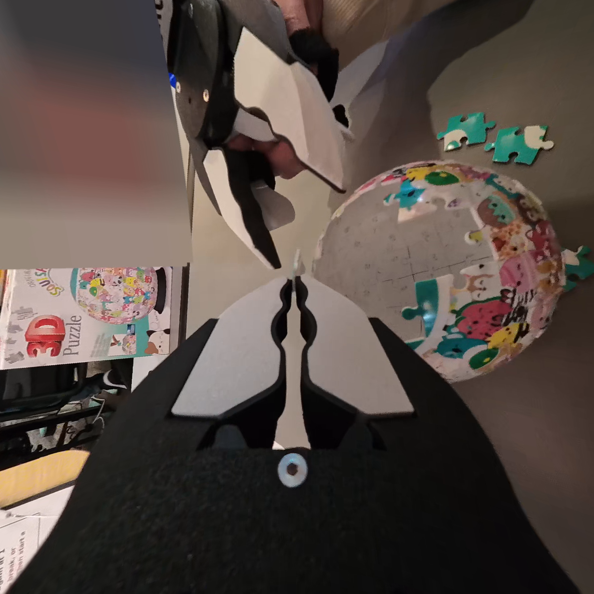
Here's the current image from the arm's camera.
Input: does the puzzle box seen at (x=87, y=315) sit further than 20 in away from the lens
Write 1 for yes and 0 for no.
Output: 0
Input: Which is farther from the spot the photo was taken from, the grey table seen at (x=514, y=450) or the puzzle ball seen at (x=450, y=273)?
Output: grey table
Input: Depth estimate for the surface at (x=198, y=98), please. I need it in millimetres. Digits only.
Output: 154
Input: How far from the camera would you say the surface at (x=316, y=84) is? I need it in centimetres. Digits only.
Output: 11
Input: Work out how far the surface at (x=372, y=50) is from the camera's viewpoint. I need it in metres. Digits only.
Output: 0.27
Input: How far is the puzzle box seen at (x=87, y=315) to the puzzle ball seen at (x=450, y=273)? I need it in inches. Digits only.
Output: 17
